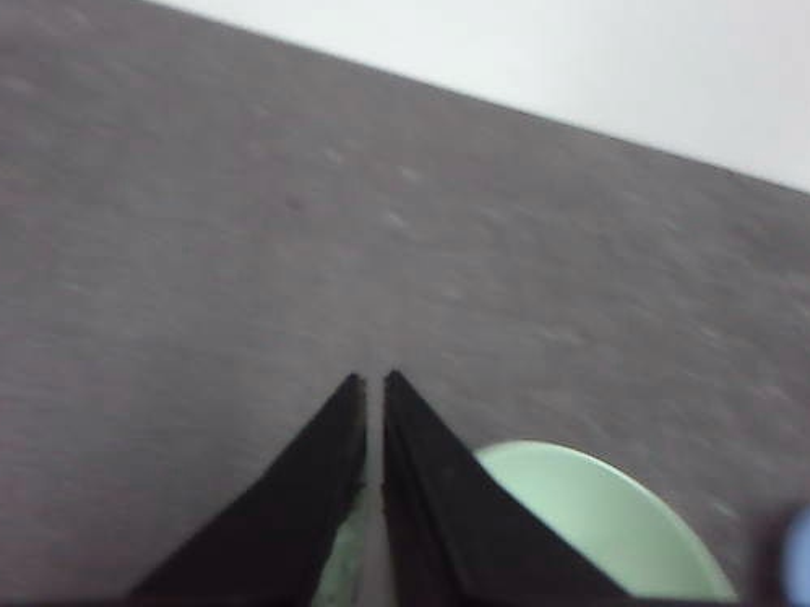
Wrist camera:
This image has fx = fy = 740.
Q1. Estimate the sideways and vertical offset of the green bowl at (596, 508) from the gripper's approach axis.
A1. right 10.3 cm, then down 18.0 cm

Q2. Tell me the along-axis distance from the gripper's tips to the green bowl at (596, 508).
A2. 17.5 cm

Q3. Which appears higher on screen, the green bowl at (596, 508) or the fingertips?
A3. the fingertips

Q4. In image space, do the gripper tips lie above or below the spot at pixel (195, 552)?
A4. above

